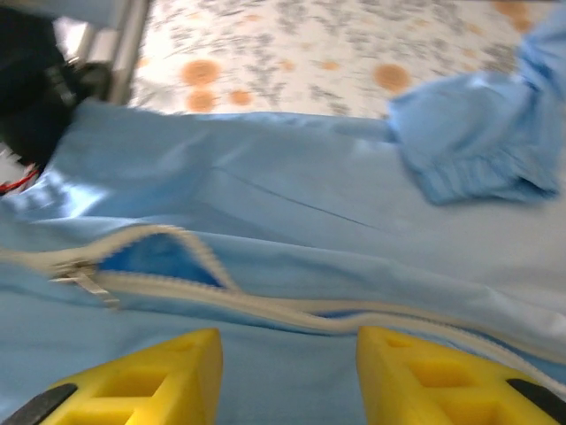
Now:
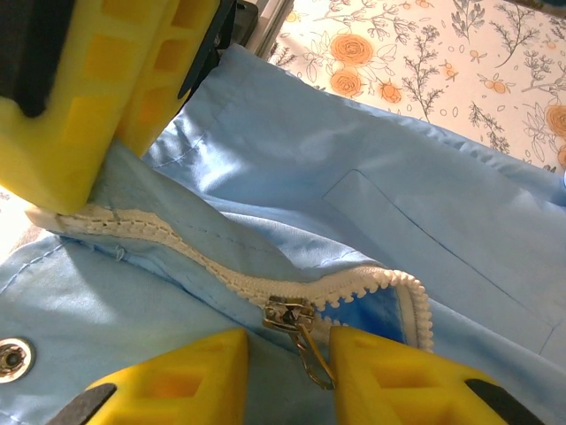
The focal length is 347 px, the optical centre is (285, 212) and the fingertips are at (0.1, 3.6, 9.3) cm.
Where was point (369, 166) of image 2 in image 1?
[223, 161]
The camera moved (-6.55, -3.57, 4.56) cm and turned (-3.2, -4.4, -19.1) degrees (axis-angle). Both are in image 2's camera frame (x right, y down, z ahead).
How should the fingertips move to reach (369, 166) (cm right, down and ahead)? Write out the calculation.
Same point in image 1: (223, 161)
Lens distortion: small
Corrected for the turn = (223, 161) rotated by (3.2, 4.4, 19.1) degrees = (272, 129)
Disparity in x = 272 - 369 = -97 px
Pixels from centre = 272 - 285 = -13 px
Depth = (focal length * move right - pixels from centre * move ahead) / disparity = (347 * (-6.55) - (-13) * 4.56) / (-97) = (-2272.85 - (-59.28)) / (-97) = -2213.57 / (-97) = 22.8 cm
Right of the camera = (x - centre x) * depth / focal length = (369 - 285) * 22.8 / 347 = 5.5 cm
Down from the camera = (y - centre y) * depth / focal length = (166 - 212) * 22.8 / 347 = -3.0 cm
Offset = (right, down, depth) - fingertips = (5.5, -3.0, 22.8) - (0.1, 3.6, 9.3) = (5.4, -6.6, 13.5) cm
Would closing now pinch that exact spot? no
